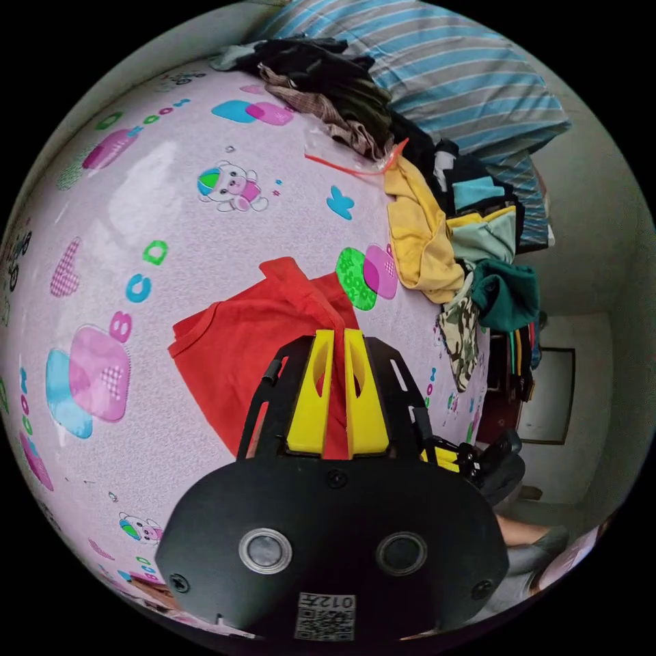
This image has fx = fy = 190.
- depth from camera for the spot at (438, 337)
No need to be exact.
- 57 cm
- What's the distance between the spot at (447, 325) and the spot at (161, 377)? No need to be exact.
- 70 cm
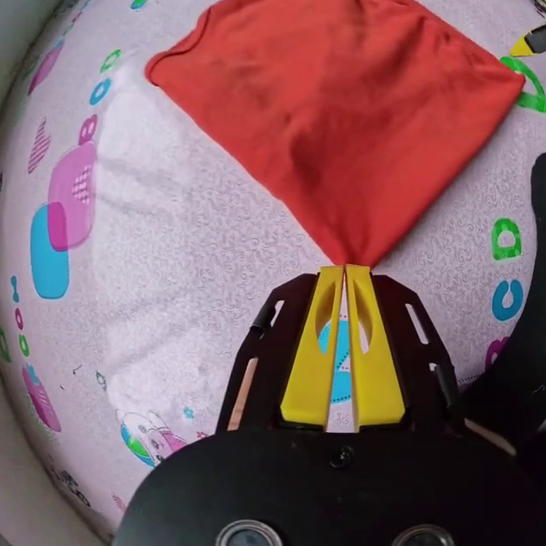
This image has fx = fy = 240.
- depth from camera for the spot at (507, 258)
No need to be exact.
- 15 cm
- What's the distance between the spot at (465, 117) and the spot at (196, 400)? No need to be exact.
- 36 cm
